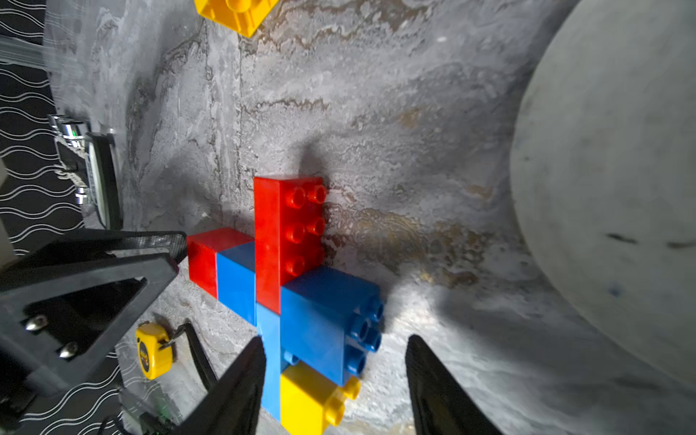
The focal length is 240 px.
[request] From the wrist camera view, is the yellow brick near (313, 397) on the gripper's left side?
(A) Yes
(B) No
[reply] A
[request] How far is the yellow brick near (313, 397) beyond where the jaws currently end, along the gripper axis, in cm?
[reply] 0.6 centimetres.
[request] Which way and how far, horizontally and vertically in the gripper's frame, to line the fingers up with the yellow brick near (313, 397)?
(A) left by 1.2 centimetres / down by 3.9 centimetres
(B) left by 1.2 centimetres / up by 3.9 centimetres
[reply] A
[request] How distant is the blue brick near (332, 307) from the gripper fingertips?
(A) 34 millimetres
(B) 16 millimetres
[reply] B
